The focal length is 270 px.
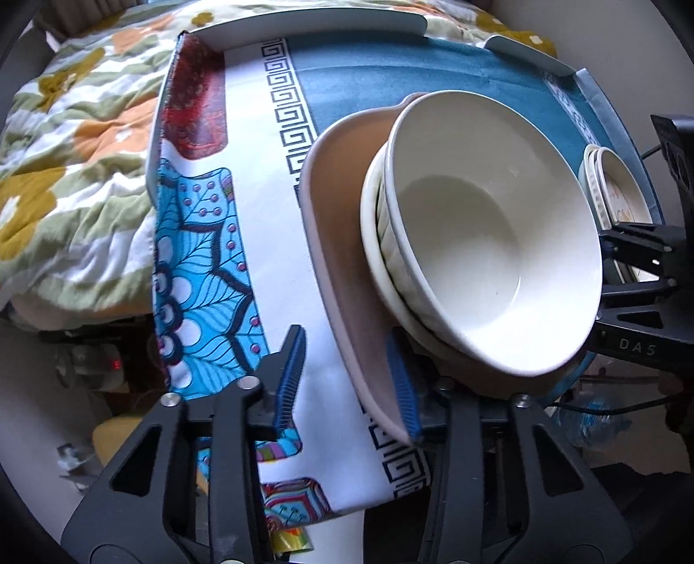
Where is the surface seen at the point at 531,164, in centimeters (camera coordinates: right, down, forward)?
(9.7, -5.3, 11.0)

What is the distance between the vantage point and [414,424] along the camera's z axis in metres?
0.07

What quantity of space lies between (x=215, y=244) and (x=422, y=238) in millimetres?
115

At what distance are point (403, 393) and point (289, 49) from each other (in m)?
0.29

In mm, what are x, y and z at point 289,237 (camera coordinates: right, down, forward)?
(-33, -16, 151)

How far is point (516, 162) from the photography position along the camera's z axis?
11.4 centimetres

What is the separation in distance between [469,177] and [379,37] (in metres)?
0.22

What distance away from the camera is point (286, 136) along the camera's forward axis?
16.8cm

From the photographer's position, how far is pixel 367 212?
9.5cm

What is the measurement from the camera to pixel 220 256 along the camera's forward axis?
0.14 meters

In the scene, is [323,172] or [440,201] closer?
[323,172]

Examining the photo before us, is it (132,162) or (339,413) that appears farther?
(132,162)

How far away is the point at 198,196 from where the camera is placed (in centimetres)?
15.0

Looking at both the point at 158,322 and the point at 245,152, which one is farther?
the point at 245,152

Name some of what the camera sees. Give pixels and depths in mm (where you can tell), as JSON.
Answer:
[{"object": "floral quilt", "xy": [73, 142]}, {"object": "tan square plate", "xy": [342, 243], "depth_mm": 97}]

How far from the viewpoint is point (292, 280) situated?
0.475 feet

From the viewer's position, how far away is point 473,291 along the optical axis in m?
0.12

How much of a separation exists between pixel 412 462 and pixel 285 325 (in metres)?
0.11
